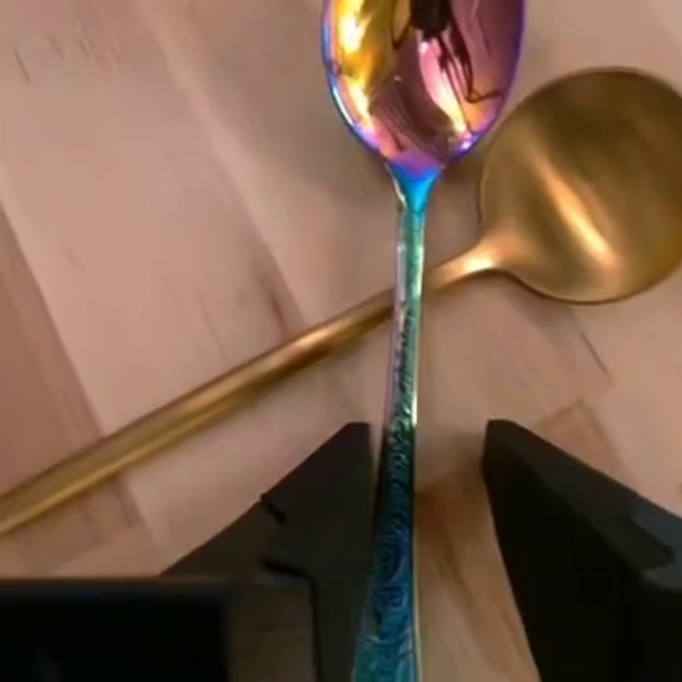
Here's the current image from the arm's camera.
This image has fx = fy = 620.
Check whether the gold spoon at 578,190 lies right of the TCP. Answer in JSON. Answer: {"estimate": true}
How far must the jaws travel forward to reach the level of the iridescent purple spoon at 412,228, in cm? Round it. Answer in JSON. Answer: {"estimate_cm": 1}
